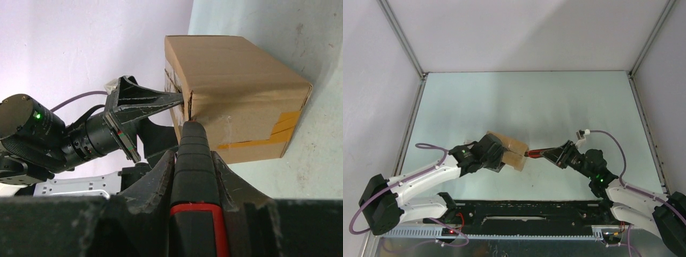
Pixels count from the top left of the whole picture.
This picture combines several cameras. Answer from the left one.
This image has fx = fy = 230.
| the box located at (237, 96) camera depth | 0.199m |
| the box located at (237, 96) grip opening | 0.116m |
